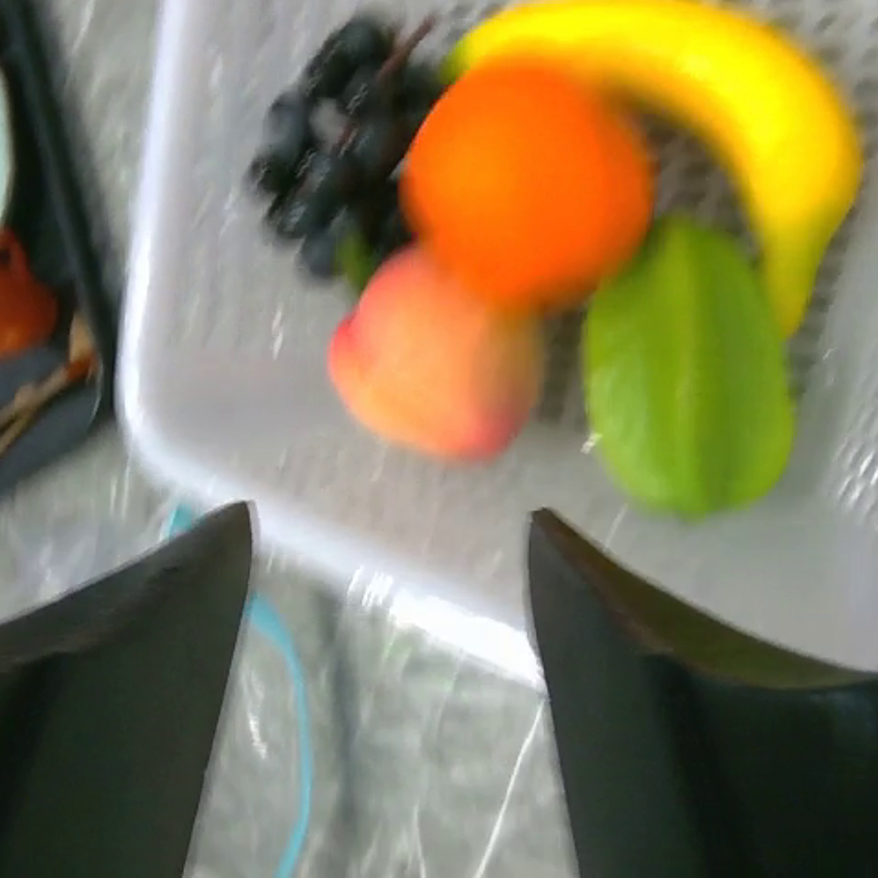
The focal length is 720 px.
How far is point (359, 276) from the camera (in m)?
0.248
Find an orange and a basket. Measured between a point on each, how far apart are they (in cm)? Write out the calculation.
Orange: at (526, 180), depth ~ 19.3 cm
Basket: at (851, 566), depth ~ 23.3 cm
Difference in the image plane ~ 15.8 cm
Depth difference = 23.3 - 19.3 = 4.0 cm
Distance = sqrt(difference in the image plane**2 + depth difference**2) = sqrt(15.8**2 + 4.0**2) = 16.3 cm
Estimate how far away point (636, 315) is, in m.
0.206
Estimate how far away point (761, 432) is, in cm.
20.3
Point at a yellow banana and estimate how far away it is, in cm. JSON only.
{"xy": [713, 68], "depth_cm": 20.6}
